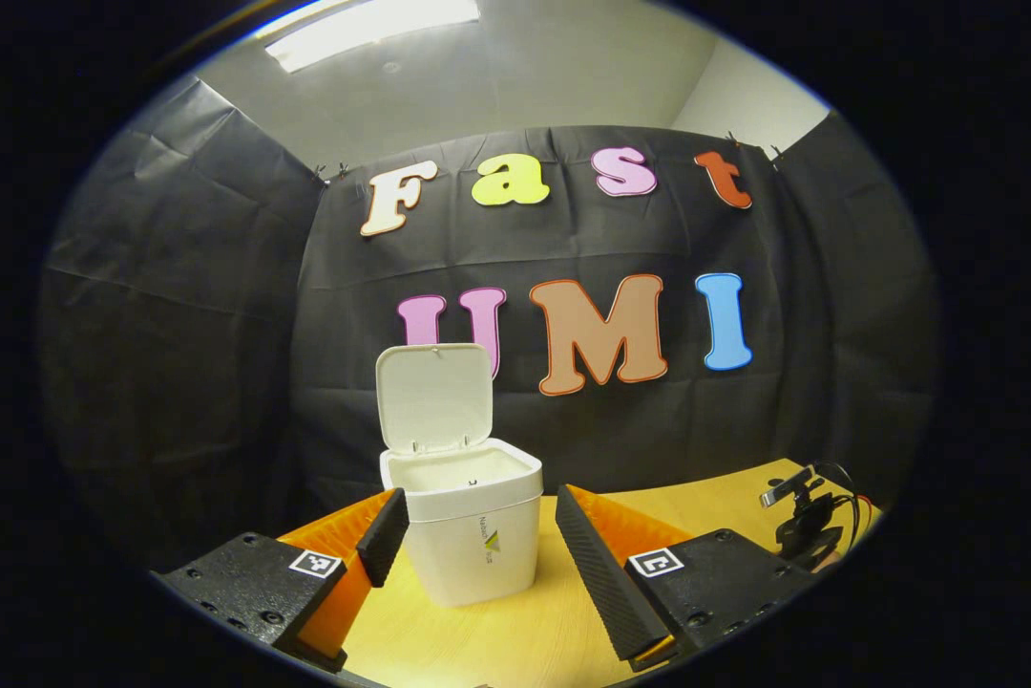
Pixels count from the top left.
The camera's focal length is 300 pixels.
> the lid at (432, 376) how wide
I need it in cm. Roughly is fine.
19 cm.
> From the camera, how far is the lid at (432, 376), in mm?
469 mm.
